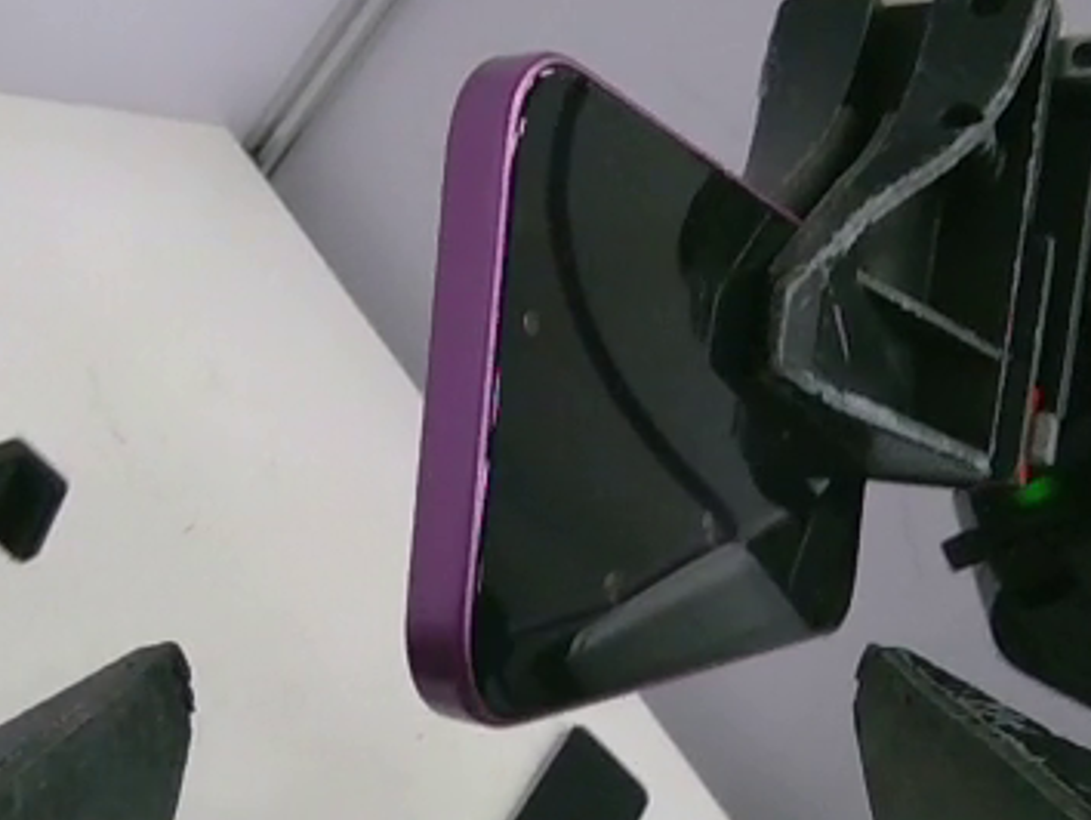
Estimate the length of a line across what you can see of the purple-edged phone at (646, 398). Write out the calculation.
Physical span ≈ 6.9 cm
Edges: (622, 691), (669, 135)
Span in the image = √((669 − 622)² + (691 − 135)²) = 558 px
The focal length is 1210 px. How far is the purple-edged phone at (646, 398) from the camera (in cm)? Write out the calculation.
Distance = focal length × physical span / span in the image = 1210 × 6.9 / 558 = 15.0 cm
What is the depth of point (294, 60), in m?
0.96
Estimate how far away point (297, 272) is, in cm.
91.3
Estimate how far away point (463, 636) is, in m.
0.12
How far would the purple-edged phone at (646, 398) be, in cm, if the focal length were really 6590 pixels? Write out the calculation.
Distance = focal length × physical span / span in the image = 6590 × 6.9 / 558 = 81.5 cm
